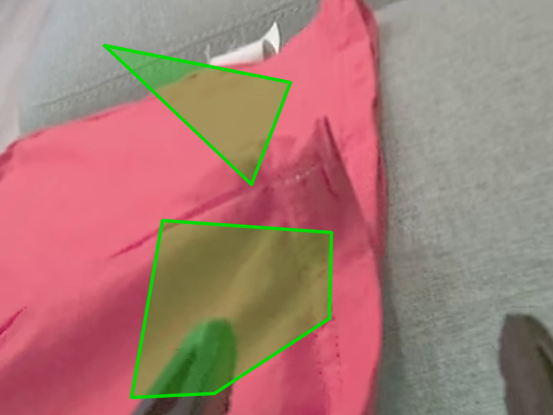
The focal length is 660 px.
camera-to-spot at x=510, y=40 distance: 23.6 cm.
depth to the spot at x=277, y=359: 14.7 cm.
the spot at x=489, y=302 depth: 14.8 cm.
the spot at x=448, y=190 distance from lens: 18.3 cm.
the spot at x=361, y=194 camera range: 18.8 cm.
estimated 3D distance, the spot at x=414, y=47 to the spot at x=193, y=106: 9.7 cm.
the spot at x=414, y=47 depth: 26.3 cm.
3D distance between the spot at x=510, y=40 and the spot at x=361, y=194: 9.5 cm.
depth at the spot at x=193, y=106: 29.6 cm.
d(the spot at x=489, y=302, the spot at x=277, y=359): 5.1 cm.
